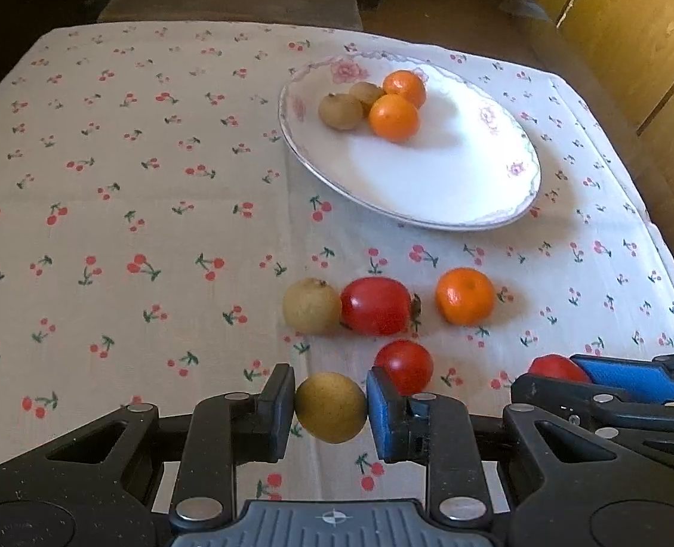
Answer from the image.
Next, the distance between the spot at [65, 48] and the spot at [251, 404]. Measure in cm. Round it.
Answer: 39 centimetres.
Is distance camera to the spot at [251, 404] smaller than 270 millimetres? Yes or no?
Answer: Yes.
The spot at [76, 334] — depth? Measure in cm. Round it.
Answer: 19 centimetres.
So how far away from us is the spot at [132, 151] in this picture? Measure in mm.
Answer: 265 millimetres.
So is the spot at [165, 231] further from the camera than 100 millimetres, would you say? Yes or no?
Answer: Yes.
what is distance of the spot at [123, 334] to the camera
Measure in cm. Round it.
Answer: 20 centimetres.
